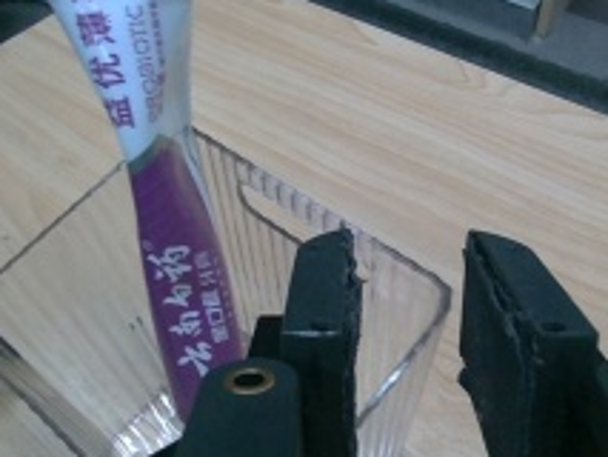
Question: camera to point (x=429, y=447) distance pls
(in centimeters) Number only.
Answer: 24.6

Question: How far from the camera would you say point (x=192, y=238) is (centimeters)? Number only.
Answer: 18.7

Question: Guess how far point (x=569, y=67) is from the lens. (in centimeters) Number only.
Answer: 128.8

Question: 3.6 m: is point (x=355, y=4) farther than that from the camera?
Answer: no

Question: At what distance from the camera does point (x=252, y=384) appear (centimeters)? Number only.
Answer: 7.1

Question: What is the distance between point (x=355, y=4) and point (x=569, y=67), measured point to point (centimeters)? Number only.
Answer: 52.5

